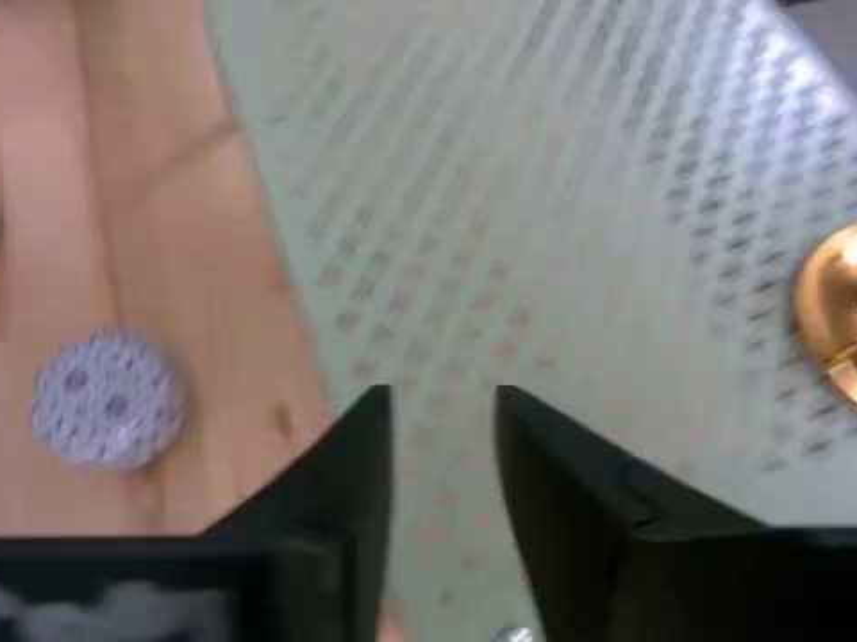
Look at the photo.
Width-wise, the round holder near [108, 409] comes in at 6 centimetres.
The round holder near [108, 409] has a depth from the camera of 26 centimetres.
